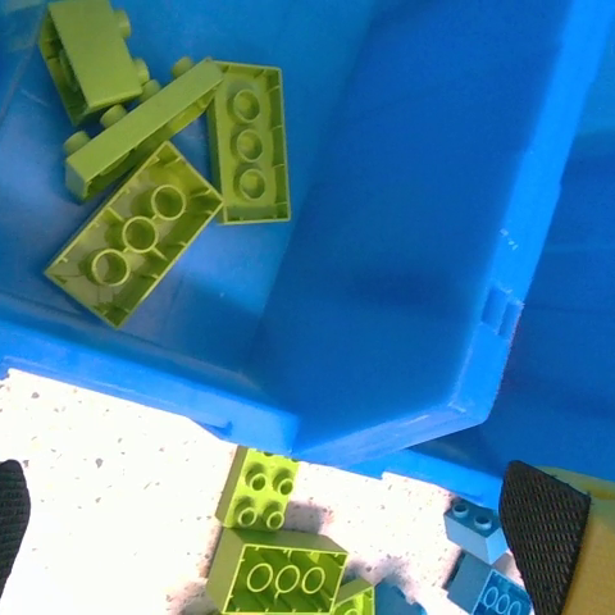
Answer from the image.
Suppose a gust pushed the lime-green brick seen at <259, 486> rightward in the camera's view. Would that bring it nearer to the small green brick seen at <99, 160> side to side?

no

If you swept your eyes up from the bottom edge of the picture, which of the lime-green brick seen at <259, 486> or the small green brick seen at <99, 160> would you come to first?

the lime-green brick

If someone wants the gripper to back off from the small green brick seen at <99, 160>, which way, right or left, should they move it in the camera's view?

right

